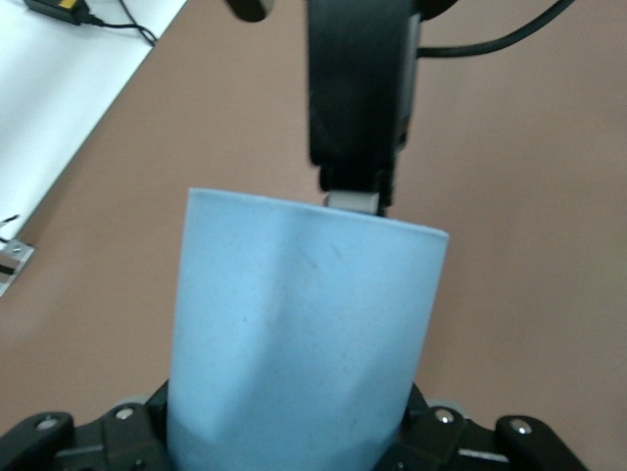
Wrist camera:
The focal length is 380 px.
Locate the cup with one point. x=303, y=334
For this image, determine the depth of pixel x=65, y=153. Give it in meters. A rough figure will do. 0.60
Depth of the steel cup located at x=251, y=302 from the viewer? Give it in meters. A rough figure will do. Not in this picture.
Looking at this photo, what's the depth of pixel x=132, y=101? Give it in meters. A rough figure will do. 0.63
